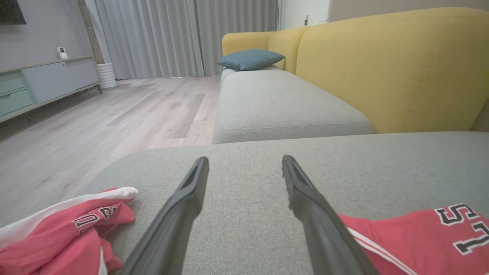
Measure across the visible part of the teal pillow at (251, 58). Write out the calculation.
Physical size ≈ 64.3 cm
Edge pixels: (216, 62), (284, 56)
Apparent size = √((284 - 216)² + (62 - 56)²) = 68 px
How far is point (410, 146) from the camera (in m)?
0.39
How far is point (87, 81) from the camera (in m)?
2.30
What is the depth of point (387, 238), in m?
0.19
